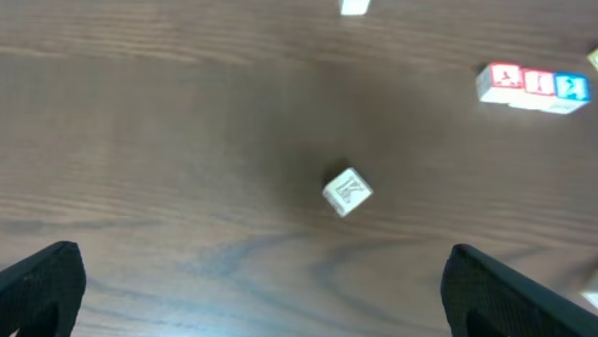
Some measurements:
* **the plain pale cube at pixel [346, 190] along-axis distance ahead of gripper:** 0.224 m.
* **left or right from the gripper to the plain pale cube at pixel [346, 190]:** Right.
